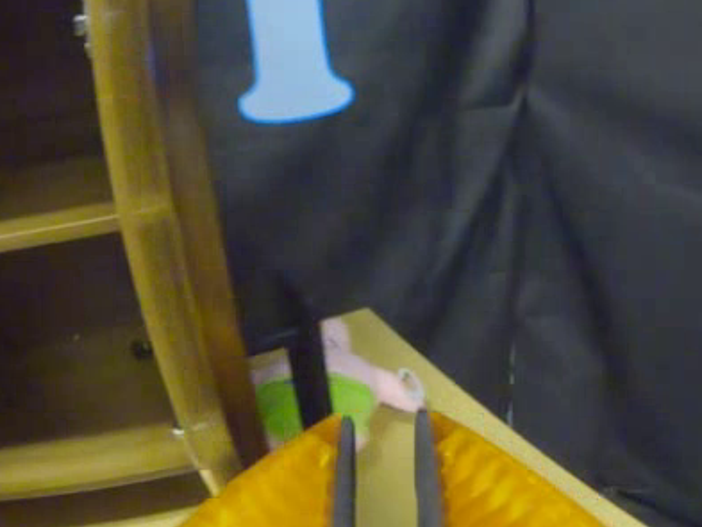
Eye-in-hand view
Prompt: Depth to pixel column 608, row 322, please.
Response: 37.1 in

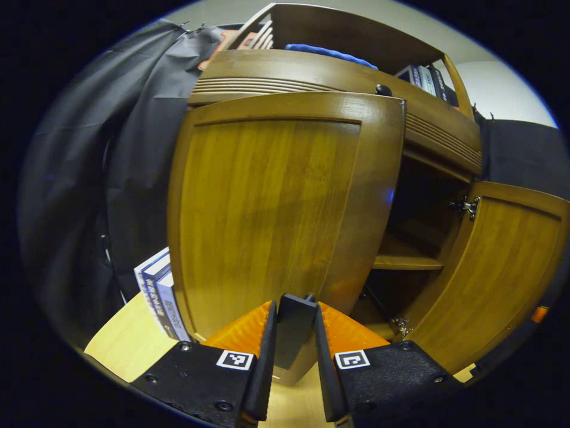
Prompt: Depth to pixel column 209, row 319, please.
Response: 10.2 in

